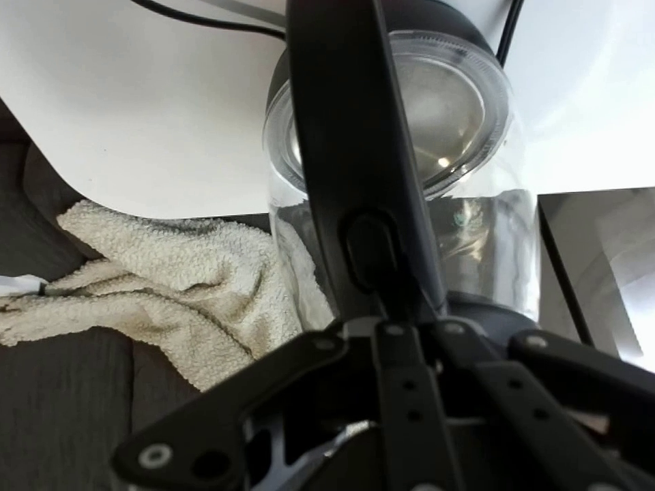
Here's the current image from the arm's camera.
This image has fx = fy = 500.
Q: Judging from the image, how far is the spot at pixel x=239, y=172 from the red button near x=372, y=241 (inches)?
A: Red button not visible
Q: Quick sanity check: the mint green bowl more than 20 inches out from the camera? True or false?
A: No mint green bowl in view
